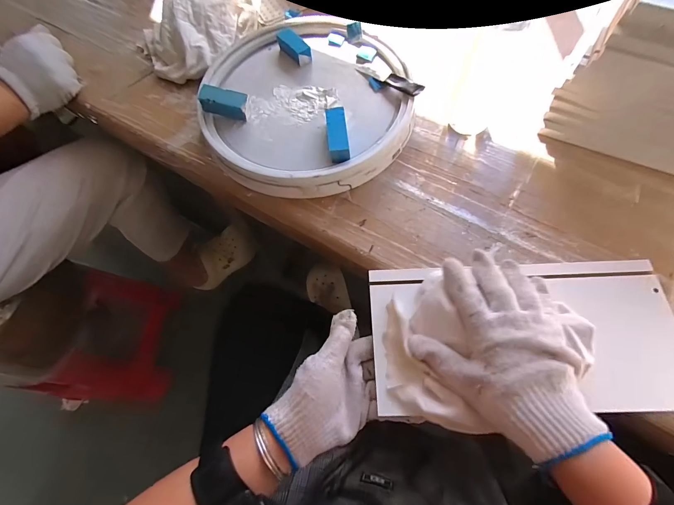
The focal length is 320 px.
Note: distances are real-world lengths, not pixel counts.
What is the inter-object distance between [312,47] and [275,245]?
1.825 feet

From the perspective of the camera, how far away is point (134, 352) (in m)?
1.09

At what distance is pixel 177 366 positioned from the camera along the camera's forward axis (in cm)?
118.3

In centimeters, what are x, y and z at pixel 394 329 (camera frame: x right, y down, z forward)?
(5.8, 7.8, 32.3)

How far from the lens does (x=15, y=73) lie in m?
0.47

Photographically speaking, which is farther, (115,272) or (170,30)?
(115,272)

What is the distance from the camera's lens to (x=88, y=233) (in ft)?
2.09

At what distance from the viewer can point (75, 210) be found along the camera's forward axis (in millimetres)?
585

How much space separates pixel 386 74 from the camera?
454 millimetres

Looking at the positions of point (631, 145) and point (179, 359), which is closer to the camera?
point (631, 145)

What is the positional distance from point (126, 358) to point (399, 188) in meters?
1.12

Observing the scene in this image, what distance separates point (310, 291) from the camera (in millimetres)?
900

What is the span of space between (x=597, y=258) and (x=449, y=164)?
7.88 inches

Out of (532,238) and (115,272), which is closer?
(532,238)

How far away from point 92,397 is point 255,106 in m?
1.16

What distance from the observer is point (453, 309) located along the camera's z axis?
11.75 inches

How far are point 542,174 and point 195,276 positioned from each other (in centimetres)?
106.9

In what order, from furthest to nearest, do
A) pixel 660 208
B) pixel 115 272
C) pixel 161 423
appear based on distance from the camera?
pixel 161 423
pixel 115 272
pixel 660 208

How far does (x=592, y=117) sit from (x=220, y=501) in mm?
561

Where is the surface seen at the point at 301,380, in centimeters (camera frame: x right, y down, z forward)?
(-3.4, 12.1, 30.1)

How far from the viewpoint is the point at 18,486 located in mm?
1014

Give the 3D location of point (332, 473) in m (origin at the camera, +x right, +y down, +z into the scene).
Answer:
(-0.006, 0.272, 0.395)

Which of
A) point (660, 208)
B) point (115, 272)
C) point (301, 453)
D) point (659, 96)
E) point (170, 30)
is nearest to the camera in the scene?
point (301, 453)
